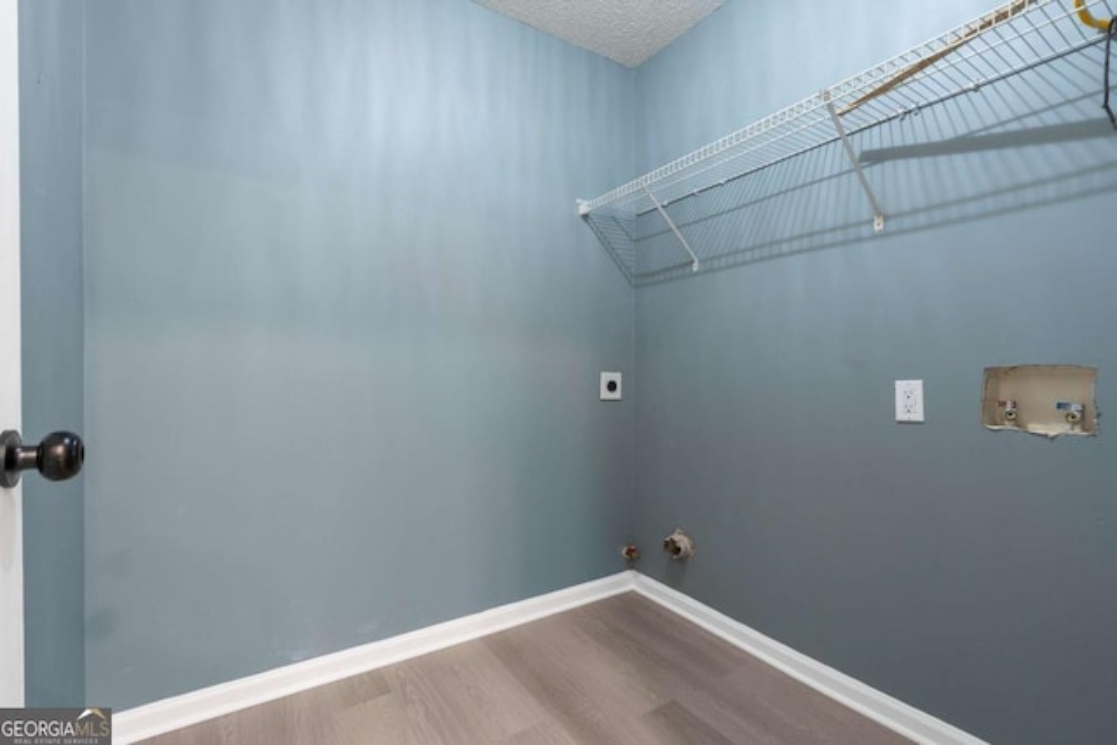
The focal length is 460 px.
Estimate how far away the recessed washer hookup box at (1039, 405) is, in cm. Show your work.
Endpoints: (981, 401), (1096, 401)
Actual size ≈ 27.4 cm
Size in pixels = 1096 - 981 = 115 px
Distance from the camera = focal length * actual size / size in pixels = 460 * 27.4 / 115 = 109.6 cm
